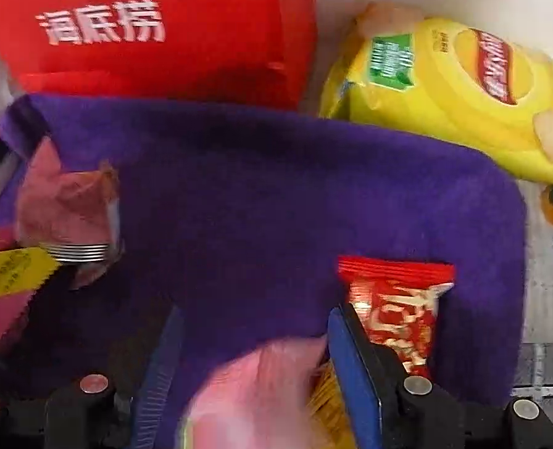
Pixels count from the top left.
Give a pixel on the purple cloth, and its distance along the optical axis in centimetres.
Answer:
(x=247, y=190), 21.4 cm
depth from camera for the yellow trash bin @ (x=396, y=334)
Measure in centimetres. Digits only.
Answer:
No yellow trash bin visible.
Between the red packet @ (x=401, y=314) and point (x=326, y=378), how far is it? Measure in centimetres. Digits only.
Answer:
4.4
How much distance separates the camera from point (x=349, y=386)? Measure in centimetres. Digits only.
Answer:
9.0
